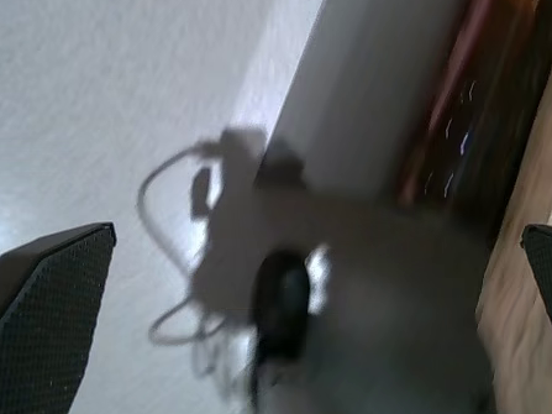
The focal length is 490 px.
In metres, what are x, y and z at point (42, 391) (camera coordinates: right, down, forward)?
(-0.039, 0.031, 0.080)

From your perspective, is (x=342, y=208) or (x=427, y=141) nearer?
(x=427, y=141)

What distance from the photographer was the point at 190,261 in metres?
0.562

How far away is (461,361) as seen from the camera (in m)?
0.581

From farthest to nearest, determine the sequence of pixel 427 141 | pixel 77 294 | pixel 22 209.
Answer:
pixel 22 209
pixel 427 141
pixel 77 294

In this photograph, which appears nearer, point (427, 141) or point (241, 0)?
point (427, 141)

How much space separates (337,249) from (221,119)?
0.203 meters

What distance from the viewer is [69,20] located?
1.820ft

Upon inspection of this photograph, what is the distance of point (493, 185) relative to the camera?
23.1 cm

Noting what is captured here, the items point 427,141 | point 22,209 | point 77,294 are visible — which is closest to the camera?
point 77,294

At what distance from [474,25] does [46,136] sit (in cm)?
47.6

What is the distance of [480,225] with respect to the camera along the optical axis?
23.4cm

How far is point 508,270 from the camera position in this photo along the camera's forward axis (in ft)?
0.726

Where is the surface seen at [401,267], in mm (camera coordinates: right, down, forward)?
(148, 71, 575)

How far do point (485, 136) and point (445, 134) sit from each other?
0.025 meters

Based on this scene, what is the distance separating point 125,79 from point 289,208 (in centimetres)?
24.4

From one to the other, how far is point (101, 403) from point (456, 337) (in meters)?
0.421

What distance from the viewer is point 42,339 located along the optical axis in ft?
0.268

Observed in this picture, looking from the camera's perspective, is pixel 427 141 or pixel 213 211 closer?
pixel 427 141

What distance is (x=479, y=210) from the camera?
0.763 feet

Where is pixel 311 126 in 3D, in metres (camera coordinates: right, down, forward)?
(0.041, -0.093, 0.558)

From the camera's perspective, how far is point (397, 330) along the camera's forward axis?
57.8cm

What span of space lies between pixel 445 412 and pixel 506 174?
0.444 m
